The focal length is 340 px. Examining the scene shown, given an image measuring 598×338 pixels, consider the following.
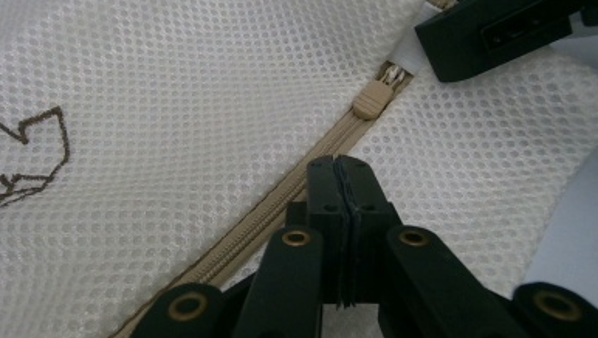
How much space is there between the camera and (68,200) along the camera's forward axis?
0.318 feet

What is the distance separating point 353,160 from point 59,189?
93mm

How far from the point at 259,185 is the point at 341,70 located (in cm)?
6.1

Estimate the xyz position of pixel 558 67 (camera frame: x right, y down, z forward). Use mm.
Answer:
(79, -31, 101)

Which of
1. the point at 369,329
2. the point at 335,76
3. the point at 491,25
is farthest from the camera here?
the point at 335,76

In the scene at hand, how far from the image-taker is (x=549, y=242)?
99 millimetres

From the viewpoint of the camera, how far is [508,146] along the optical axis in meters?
0.105

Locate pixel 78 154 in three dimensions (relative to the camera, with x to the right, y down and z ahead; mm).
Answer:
(-76, -5, 116)

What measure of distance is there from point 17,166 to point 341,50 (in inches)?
4.79

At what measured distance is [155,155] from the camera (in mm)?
117

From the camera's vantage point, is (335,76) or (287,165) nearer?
(287,165)

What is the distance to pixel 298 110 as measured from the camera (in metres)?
0.112

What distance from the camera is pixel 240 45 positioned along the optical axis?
0.457ft

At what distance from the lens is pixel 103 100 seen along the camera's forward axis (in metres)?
0.125

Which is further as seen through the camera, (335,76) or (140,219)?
(335,76)

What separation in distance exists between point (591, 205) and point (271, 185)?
10.4 centimetres

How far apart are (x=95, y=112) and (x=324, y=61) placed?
0.290 ft

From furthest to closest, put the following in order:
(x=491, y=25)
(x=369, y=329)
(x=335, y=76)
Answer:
(x=335, y=76)
(x=491, y=25)
(x=369, y=329)

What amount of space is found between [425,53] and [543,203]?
6.4 cm

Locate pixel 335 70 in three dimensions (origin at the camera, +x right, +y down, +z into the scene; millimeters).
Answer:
(14, -39, 132)

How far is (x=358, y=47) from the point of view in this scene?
0.426ft

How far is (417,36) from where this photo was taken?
0.115 metres
